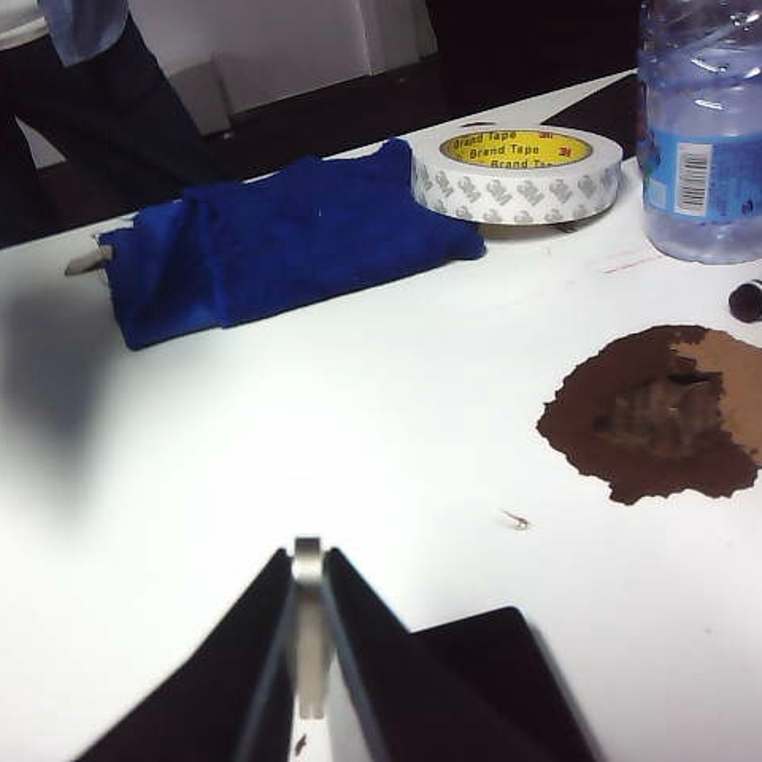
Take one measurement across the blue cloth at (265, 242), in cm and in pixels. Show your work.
Real span ≈ 20.0 cm
Edge pixels: (110, 284), (416, 203)
Apparent span = √((416 − 110)² + (284 − 203)²) = 317 px
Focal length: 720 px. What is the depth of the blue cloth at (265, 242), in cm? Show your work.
Depth = focal length × real span ÷ apparent span = 720 × 20.0 ÷ 317 = 45.4 cm
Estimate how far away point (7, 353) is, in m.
0.438
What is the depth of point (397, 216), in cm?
40.9
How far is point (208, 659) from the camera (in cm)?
7.5
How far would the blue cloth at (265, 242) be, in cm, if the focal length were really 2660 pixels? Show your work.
Depth = focal length × real span ÷ apparent span = 2660 × 20.0 ÷ 317 = 167.8 cm
